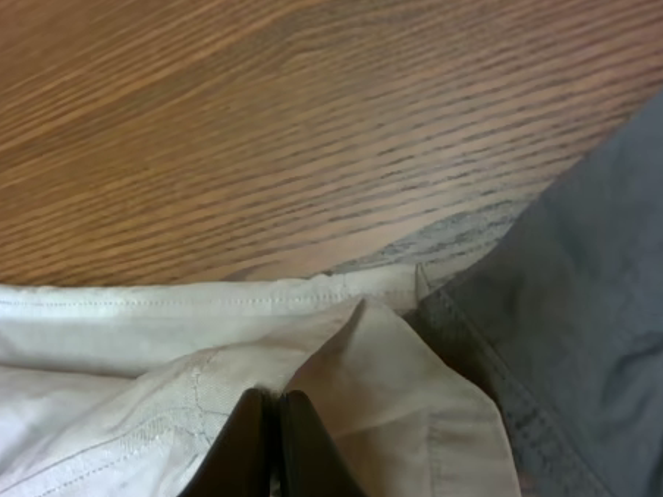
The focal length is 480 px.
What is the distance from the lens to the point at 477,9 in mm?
182

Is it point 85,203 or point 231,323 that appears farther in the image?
point 85,203

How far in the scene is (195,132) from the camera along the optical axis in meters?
0.203

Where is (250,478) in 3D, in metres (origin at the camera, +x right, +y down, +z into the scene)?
(-0.011, 0.030, 0.061)

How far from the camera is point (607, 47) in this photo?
17.2cm

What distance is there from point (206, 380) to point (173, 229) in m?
0.067

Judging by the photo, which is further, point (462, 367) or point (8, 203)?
point (8, 203)

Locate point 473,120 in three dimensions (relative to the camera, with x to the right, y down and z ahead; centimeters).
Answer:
(5.1, -4.6, 17.9)

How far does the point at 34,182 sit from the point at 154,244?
0.259 ft

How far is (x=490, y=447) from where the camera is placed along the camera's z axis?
163 millimetres

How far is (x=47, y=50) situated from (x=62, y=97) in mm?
30

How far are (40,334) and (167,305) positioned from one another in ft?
0.232

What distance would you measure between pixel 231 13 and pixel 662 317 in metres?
0.196

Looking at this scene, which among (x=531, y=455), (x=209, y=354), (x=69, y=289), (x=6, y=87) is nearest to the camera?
(x=531, y=455)

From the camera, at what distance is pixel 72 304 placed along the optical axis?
0.207 metres

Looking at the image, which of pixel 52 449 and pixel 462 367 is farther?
pixel 52 449

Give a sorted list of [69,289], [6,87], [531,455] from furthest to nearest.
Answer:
1. [6,87]
2. [69,289]
3. [531,455]

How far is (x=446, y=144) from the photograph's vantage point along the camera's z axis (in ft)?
0.590

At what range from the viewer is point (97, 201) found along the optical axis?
211mm

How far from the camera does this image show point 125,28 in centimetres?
21.7

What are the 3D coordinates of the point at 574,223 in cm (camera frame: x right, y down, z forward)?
(7.8, -0.8, 16.5)

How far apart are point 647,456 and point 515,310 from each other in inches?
2.10

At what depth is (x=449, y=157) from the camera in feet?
0.589
